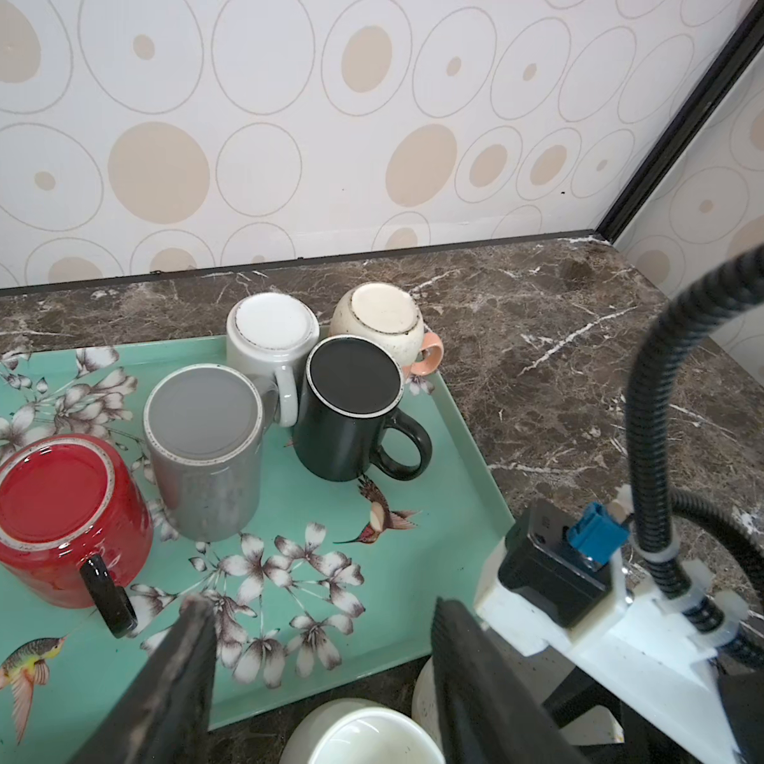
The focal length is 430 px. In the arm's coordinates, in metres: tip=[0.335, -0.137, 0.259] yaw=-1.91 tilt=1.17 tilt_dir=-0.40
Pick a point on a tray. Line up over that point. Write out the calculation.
Tray: pixel (365, 603)
Going straight down, the gripper lands at: (264, 721)
Error right in the image: about 0.072 m
Error up in the image: about 0.069 m
Image right, in the arm's axes = (cos(yaw), sin(yaw)) = (cos(-1.91), sin(-1.91)) = (-0.333, -0.943)
Image up, in the arm's axes = (-sin(yaw), cos(yaw)) = (0.943, -0.333)
Move = error right * image right + error up * image up = 0.072 * (-0.333, -0.943) + 0.069 * (0.943, -0.333) = (0.041, -0.091) m
Goal = tip + move = (0.335, -0.137) + (0.041, -0.091) = (0.376, -0.228) m
Distance to move = sqrt(0.041^2 + (-0.091)^2) = 0.100 m
Lined up to begin with (within 0.02 m)? 0.100 >= 0.02, so no
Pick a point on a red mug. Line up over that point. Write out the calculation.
Red mug: pixel (63, 518)
Going straight down, the gripper lands at: (264, 721)
Error right in the image: about -0.129 m
Error up in the image: about 0.085 m
Image right, in the arm's axes = (cos(yaw), sin(yaw)) = (cos(-1.91), sin(-1.91)) = (-0.333, -0.943)
Image up, in the arm's axes = (-sin(yaw), cos(yaw)) = (0.943, -0.333)
Move = error right * image right + error up * image up = -0.129 * (-0.333, -0.943) + 0.085 * (0.943, -0.333) = (0.123, 0.093) m
Goal = tip + move = (0.335, -0.137) + (0.123, 0.093) = (0.458, -0.044) m
Distance to move = sqrt(0.123^2 + 0.093^2) = 0.154 m
Lined up to begin with (within 0.02 m)? 0.154 >= 0.02, so no
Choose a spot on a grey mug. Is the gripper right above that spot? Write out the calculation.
Grey mug: pixel (208, 415)
Going straight down, the gripper lands at: (264, 721)
Error right in the image: about -0.052 m
Error up in the image: about 0.142 m
Image right, in the arm's axes = (cos(yaw), sin(yaw)) = (cos(-1.91), sin(-1.91)) = (-0.333, -0.943)
Image up, in the arm's axes = (-sin(yaw), cos(yaw)) = (0.943, -0.333)
Move = error right * image right + error up * image up = -0.052 * (-0.333, -0.943) + 0.142 * (0.943, -0.333) = (0.151, 0.002) m
Goal = tip + move = (0.335, -0.137) + (0.151, 0.002) = (0.486, -0.135) m
Distance to move = sqrt(0.151^2 + 0.002^2) = 0.151 m
Lined up (within 0.02 m)? 0.151 >= 0.02, so no
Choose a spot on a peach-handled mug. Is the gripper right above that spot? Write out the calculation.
Peach-handled mug: pixel (377, 311)
Going straight down, the gripper lands at: (264, 721)
Error right in the image: about 0.077 m
Error up in the image: about 0.273 m
Image right, in the arm's axes = (cos(yaw), sin(yaw)) = (cos(-1.91), sin(-1.91)) = (-0.333, -0.943)
Image up, in the arm's axes = (-sin(yaw), cos(yaw)) = (0.943, -0.333)
Move = error right * image right + error up * image up = 0.077 * (-0.333, -0.943) + 0.273 * (0.943, -0.333) = (0.232, -0.164) m
Goal = tip + move = (0.335, -0.137) + (0.232, -0.164) = (0.567, -0.301) m
Distance to move = sqrt(0.232^2 + (-0.164)^2) = 0.284 m
Lined up (within 0.02 m)? 0.284 >= 0.02, so no
